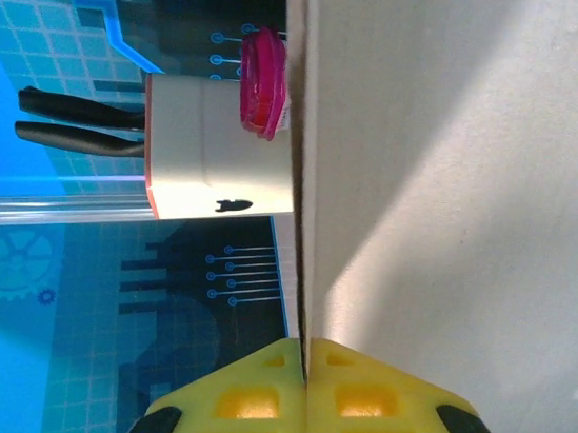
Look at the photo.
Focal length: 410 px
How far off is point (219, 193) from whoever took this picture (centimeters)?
40.9 cm.

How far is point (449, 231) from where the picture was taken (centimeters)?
8.9 cm.

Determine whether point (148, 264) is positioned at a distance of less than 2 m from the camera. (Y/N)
Y.

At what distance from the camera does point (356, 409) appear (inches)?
2.8 in.

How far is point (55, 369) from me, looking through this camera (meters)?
0.707 m.

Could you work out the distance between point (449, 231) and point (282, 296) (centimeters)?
76.3 cm.

